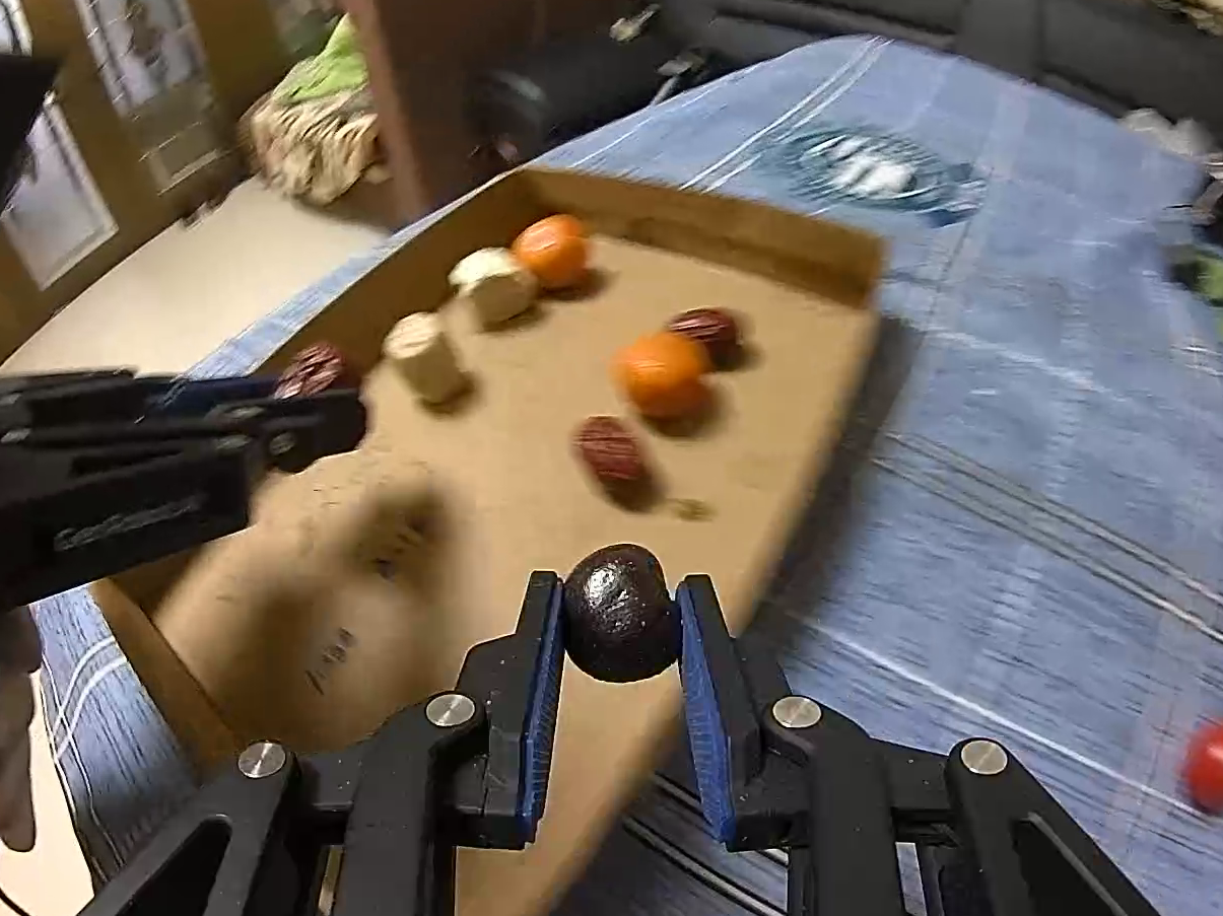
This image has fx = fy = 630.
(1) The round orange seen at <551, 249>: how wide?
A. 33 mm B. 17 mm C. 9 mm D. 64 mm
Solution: A
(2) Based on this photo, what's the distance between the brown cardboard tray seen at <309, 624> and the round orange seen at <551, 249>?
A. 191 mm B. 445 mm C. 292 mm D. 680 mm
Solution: A
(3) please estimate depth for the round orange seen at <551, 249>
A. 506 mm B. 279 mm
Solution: B
